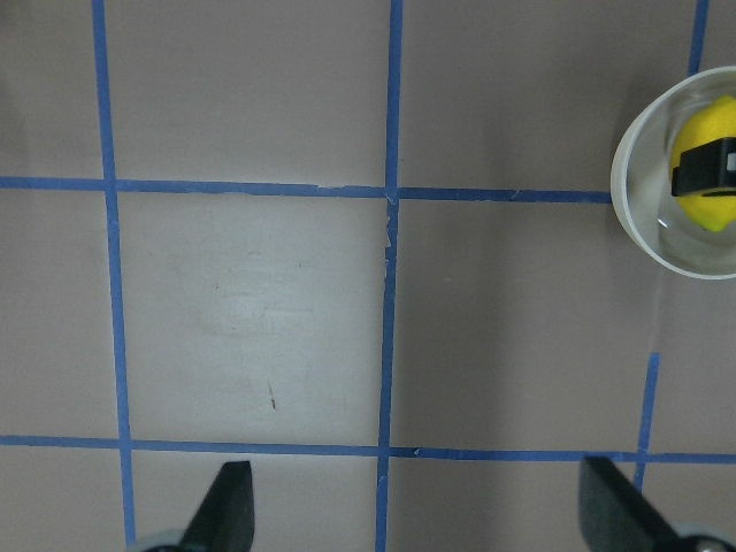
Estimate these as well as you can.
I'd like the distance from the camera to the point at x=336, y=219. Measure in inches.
18
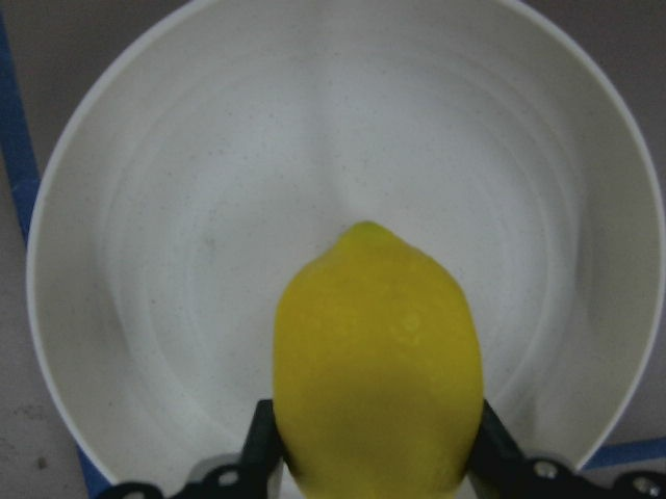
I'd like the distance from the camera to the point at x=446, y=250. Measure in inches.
7
